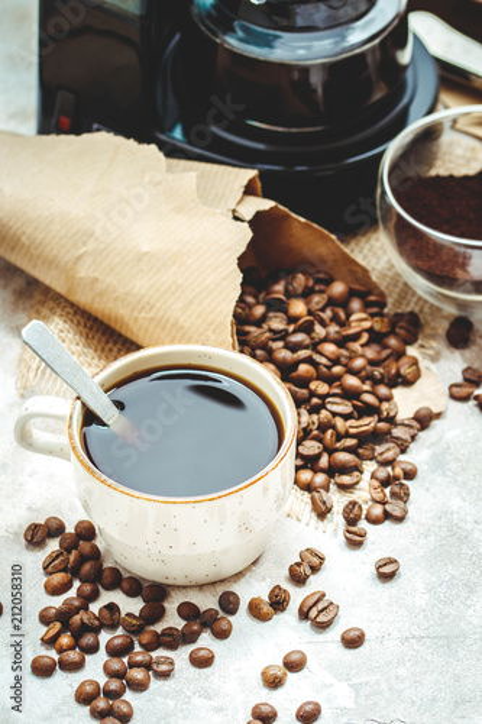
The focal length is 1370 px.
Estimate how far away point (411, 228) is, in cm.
66.7
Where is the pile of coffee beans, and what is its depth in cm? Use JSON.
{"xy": [336, 380], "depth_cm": 64.0}
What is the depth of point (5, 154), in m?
0.666
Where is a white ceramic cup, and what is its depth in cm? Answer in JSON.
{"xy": [165, 519], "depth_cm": 51.6}
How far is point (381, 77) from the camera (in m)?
0.676
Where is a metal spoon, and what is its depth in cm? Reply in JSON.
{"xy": [74, 375], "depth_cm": 53.5}
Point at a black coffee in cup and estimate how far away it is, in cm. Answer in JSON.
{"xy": [185, 433], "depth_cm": 54.8}
